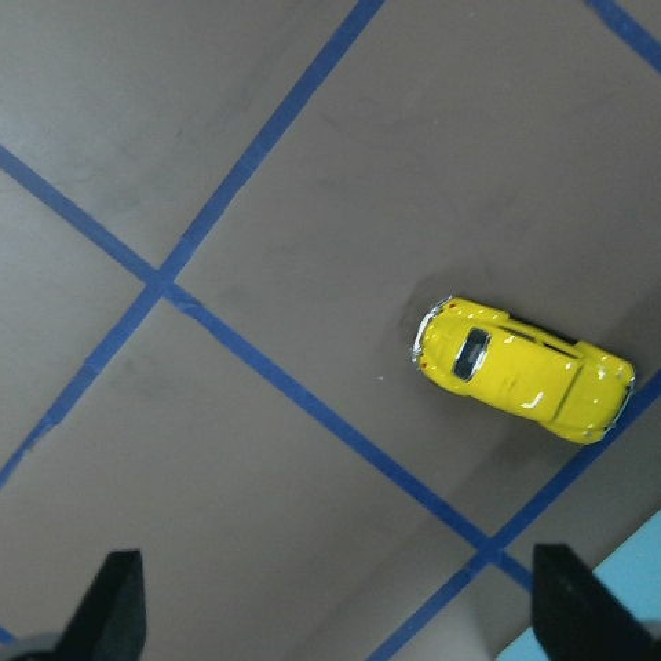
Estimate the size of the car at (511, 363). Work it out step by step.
True size ≈ 10.9 cm
Endpoints: (419, 325), (622, 409)
Size in pixels = sqrt((622 - 419)^2 + (409 - 325)^2) = 220 px
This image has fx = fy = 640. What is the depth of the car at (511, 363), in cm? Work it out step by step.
Depth = focal length * true size / size in pixels = 640 * 10.9 / 220 = 31.7 cm
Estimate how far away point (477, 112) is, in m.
0.313
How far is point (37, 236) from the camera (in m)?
0.343
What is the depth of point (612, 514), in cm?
35.0
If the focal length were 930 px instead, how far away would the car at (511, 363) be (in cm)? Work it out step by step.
Depth = focal length * true size / size in pixels = 930 * 10.9 / 220 = 46.1 cm
